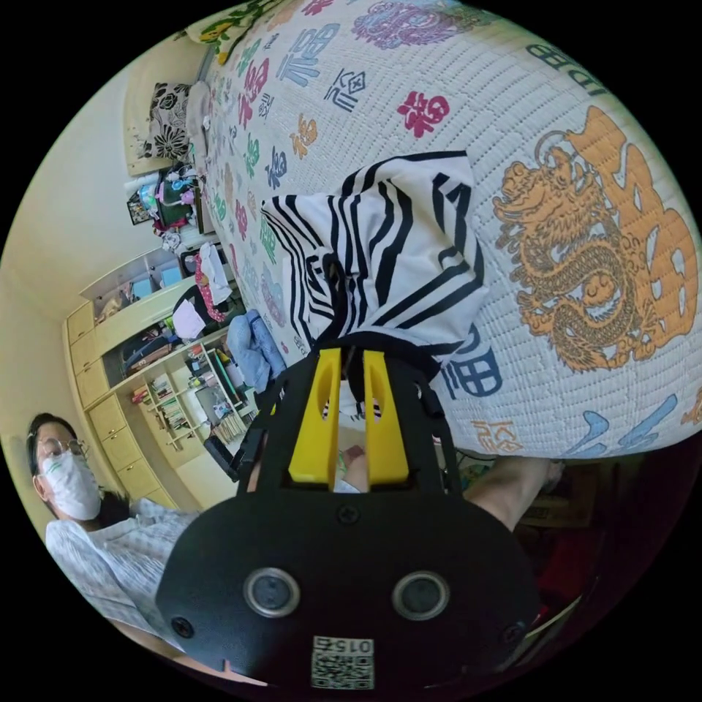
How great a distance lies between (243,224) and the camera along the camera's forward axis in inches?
19.58

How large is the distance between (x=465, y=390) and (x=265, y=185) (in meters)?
0.493

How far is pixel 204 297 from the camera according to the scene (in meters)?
1.556

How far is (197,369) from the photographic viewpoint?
222.9 centimetres

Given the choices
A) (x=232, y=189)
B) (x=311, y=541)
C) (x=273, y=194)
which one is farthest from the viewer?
(x=232, y=189)

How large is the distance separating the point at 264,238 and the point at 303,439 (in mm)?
508

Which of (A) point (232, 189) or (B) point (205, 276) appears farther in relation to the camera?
(B) point (205, 276)

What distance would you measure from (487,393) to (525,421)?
0.051m

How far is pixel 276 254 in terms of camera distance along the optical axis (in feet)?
1.314

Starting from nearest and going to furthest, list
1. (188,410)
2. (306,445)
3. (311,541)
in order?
(311,541) < (306,445) < (188,410)

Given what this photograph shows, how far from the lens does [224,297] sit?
1305 millimetres

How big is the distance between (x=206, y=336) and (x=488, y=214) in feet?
9.178

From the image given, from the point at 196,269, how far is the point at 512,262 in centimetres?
211.8

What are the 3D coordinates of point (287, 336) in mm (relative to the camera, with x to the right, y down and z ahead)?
(-204, -65, 604)

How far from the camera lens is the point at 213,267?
3.976 ft

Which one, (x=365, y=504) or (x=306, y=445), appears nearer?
(x=365, y=504)

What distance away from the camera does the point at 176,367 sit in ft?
7.288

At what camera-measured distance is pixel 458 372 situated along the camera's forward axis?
0.657 ft

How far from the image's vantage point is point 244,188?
0.388 m

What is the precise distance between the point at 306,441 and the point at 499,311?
17.2cm

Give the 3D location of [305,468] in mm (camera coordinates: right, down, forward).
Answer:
(-16, 36, 61)

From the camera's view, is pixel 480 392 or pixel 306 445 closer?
pixel 306 445

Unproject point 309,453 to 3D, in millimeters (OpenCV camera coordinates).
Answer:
(-15, 33, 65)
